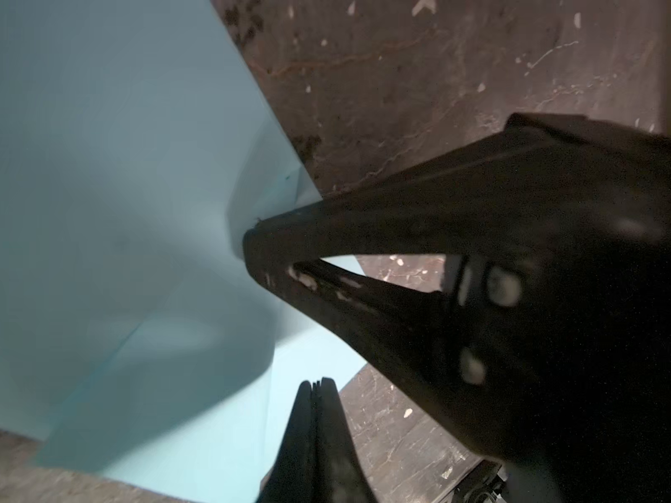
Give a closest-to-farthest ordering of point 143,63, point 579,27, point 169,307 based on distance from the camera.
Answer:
point 143,63 < point 169,307 < point 579,27

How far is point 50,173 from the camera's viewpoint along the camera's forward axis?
0.182 feet

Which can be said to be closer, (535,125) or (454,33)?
(535,125)

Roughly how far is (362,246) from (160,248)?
0.177 feet

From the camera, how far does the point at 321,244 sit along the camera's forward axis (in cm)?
6.8

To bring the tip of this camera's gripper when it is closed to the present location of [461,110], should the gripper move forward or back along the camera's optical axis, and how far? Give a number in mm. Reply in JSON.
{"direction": "forward", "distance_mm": 24}

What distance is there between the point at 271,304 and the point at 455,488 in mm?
342

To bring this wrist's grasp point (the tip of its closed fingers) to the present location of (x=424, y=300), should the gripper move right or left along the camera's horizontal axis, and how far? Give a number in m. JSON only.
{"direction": "right", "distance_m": 0.036}

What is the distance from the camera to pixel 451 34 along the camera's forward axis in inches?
4.06

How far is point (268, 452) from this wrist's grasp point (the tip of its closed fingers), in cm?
5.3

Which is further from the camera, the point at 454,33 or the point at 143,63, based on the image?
the point at 454,33

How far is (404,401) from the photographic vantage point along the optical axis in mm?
183

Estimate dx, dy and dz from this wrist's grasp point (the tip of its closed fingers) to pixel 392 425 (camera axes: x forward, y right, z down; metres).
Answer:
(0.090, 0.043, 0.056)

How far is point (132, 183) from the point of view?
0.064 meters

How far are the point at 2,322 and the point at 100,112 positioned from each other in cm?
5.0

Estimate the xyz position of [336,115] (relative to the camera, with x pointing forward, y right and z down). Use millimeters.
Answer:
(88, 0, -41)

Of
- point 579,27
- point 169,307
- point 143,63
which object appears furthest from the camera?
point 579,27

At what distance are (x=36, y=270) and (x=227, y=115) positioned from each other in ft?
0.183

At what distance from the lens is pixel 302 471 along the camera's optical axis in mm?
63

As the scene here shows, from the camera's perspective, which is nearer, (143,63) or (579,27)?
(143,63)

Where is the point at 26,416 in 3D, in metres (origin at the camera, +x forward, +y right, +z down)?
(0.069, -0.080, 0.040)

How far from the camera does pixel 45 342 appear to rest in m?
0.065

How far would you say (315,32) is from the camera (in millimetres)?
76

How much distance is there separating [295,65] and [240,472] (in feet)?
0.480

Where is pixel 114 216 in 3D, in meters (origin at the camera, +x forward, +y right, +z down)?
(0.064, -0.054, -0.008)

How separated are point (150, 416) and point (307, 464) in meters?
0.057

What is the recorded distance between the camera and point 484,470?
0.328m
